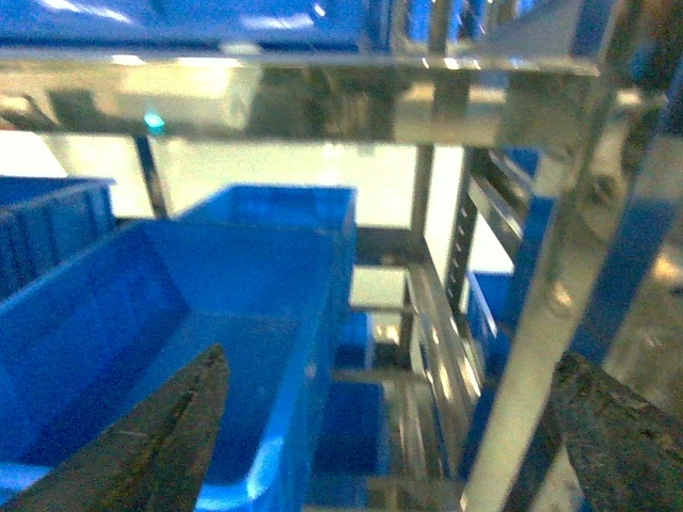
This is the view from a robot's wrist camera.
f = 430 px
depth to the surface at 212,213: 90.0 cm.
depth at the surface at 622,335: 33.8 cm.
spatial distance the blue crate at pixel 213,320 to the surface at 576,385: 66.4 cm.
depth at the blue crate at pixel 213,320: 69.3 cm.
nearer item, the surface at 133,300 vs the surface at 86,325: The surface at 86,325.
